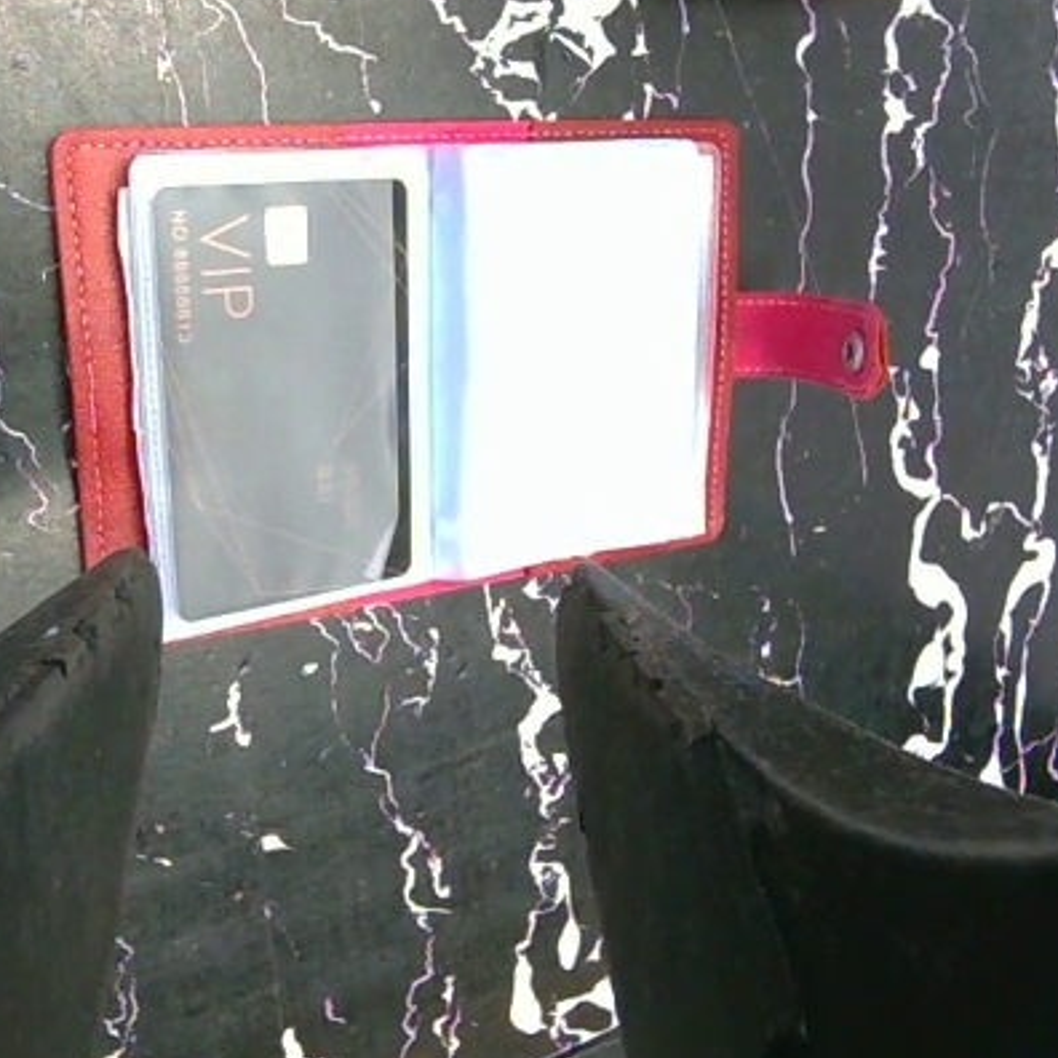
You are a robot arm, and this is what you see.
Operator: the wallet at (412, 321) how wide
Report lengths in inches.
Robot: Approx. 4.0 in.
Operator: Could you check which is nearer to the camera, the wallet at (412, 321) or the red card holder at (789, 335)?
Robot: The wallet.
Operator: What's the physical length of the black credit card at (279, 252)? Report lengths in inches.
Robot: Approx. 3.3 in.
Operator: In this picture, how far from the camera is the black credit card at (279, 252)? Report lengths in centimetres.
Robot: Approx. 22.4 cm.
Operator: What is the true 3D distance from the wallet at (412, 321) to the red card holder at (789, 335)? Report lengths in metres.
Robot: Approx. 0.099 m.
